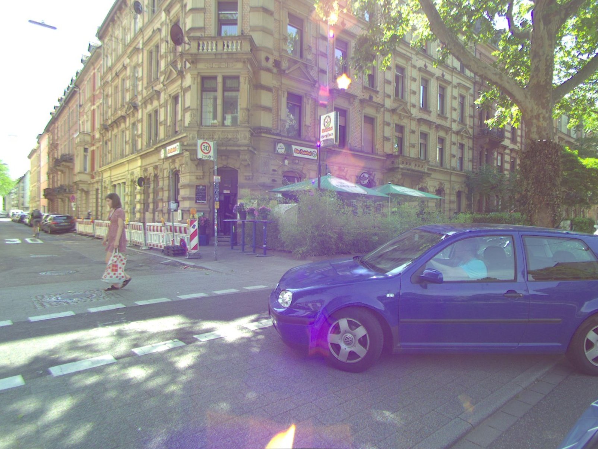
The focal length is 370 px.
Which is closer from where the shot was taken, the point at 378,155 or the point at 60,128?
the point at 378,155

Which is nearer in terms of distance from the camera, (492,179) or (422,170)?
(422,170)

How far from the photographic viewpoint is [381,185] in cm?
1929

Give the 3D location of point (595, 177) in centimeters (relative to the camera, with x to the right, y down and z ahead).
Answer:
(2070, -313, 2547)

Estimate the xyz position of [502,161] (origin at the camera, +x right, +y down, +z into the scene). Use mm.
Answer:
(19370, -5817, 34918)

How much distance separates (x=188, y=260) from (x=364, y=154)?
13454 millimetres

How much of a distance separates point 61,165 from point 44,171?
2677 cm

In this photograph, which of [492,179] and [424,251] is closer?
[424,251]

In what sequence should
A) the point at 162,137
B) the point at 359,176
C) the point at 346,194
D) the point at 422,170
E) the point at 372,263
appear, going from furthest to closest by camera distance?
the point at 422,170 > the point at 359,176 > the point at 162,137 > the point at 346,194 > the point at 372,263

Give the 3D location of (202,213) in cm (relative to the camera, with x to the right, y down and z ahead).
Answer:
(-450, -48, 1747)

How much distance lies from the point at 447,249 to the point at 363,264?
0.93 metres

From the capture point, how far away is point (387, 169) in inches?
905

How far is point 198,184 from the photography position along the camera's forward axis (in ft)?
57.0

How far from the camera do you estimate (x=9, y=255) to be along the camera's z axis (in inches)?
530

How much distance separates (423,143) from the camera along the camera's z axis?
27067mm

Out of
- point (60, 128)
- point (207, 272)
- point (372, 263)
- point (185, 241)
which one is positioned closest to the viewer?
point (372, 263)

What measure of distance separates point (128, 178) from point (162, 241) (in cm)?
1358

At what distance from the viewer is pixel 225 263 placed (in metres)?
11.1

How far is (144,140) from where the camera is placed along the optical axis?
924 inches

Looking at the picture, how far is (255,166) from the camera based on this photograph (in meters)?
17.3

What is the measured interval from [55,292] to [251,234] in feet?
27.3

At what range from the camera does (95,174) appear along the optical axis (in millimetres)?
34547

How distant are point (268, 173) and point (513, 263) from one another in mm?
14495
